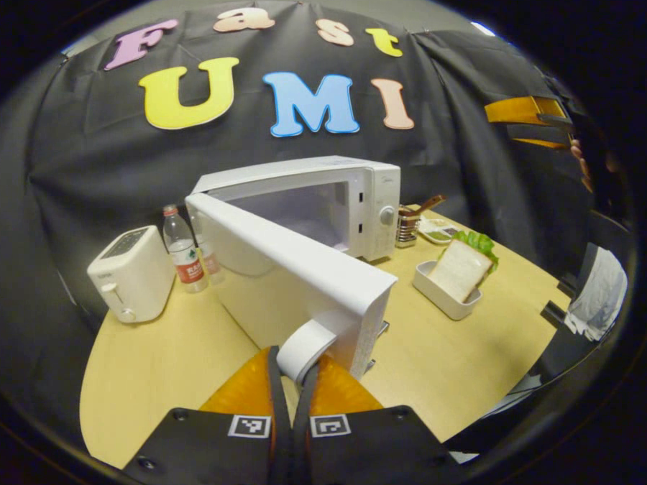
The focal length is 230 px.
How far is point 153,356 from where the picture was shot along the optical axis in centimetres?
29.7

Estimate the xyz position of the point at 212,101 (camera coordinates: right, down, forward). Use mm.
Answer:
(-332, -529, 547)

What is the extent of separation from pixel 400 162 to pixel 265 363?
3.412 ft

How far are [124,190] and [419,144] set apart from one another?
1.217 m

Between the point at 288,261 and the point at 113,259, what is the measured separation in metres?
0.440

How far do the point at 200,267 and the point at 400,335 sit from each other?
1.576 feet

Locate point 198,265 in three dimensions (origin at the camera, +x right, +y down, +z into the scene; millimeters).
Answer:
(-303, 62, 499)

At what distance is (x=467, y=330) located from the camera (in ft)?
1.191

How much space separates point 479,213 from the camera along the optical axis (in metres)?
1.008

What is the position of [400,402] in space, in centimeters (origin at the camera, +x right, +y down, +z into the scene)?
(12.5, 26.0, 24.5)

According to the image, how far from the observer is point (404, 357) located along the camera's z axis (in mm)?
327

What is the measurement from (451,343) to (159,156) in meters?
0.926

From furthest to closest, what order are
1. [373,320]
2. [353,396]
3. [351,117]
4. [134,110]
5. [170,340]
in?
[351,117], [134,110], [170,340], [373,320], [353,396]

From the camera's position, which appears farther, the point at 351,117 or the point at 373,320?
the point at 351,117

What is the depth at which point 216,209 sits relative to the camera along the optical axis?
229mm

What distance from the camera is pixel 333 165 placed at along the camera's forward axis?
455 millimetres

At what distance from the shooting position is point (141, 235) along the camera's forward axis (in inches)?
16.88

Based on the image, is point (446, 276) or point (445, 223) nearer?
point (446, 276)

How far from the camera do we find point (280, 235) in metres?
0.163

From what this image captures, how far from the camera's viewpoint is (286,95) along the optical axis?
66.0 cm

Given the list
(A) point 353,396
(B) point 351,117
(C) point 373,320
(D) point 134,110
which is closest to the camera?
(A) point 353,396

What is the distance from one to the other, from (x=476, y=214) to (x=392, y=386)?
3.695ft
